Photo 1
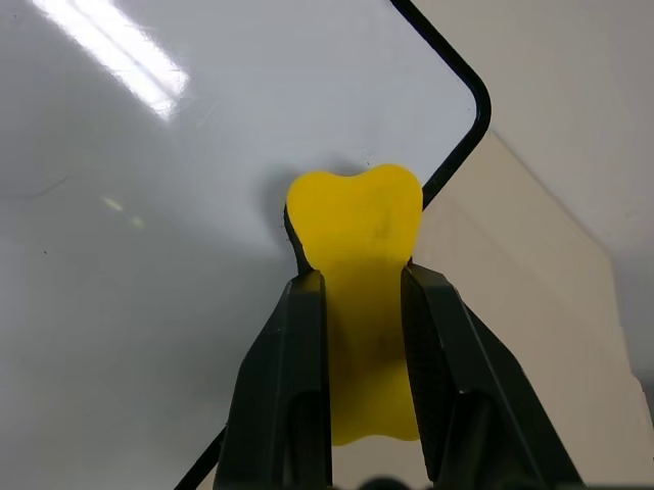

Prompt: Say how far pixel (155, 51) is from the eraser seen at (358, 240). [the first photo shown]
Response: That's roughly 2.8 inches.

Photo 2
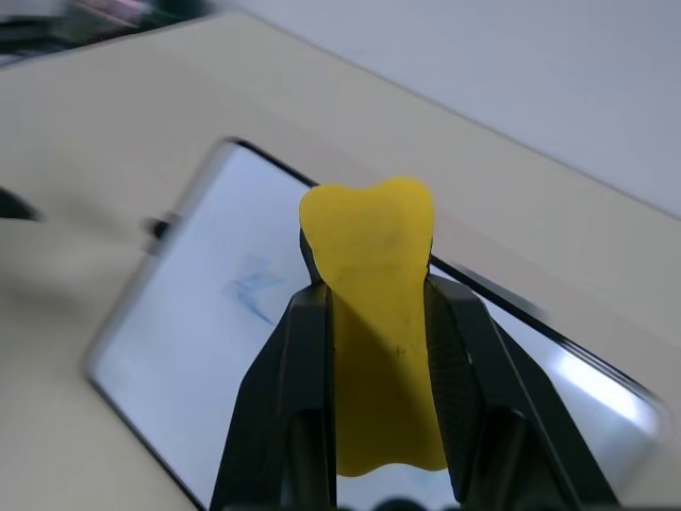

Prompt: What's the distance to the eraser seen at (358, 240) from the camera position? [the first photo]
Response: 3.8 inches.

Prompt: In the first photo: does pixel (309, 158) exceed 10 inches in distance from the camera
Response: no

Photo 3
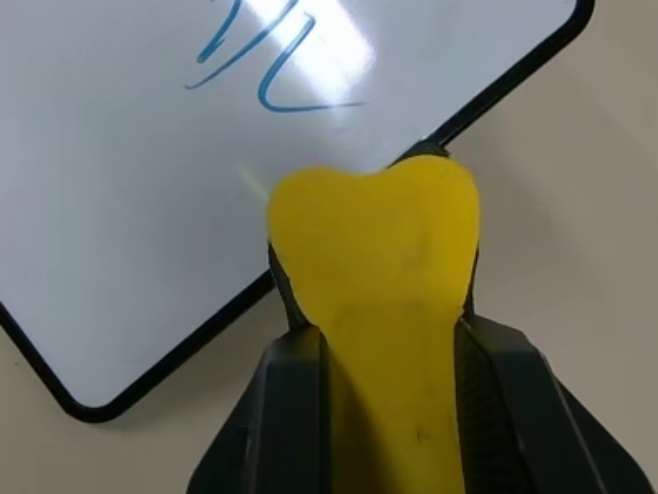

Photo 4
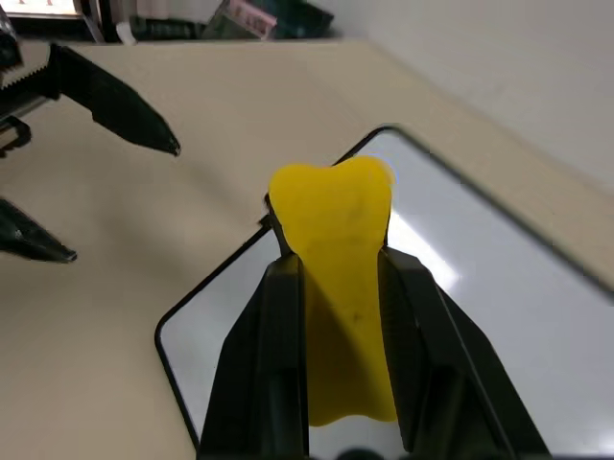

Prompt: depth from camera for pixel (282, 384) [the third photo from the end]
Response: I'd estimate 2.6 inches.

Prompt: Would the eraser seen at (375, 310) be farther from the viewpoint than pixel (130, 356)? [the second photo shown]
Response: no

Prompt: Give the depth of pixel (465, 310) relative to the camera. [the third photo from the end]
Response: Around 3.1 inches.

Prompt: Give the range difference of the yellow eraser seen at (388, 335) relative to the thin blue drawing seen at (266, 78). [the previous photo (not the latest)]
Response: I'd say -4.3 inches.

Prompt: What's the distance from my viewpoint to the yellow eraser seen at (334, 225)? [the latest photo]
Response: 4.1 inches from the camera.

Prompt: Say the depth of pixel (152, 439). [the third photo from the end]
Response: Roughly 10.7 inches from the viewpoint.

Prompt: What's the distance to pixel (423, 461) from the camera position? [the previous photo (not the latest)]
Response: It's 3.6 inches away.

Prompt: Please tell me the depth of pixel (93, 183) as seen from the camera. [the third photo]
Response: I'd say 8.3 inches.

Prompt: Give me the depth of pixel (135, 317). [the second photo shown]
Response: About 11.4 inches from the camera.

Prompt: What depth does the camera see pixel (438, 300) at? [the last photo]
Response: Looks like 2.8 inches.

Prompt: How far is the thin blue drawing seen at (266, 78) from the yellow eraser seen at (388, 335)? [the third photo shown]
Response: Roughly 5.1 inches in a straight line.

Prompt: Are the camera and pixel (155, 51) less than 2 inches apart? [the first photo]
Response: no

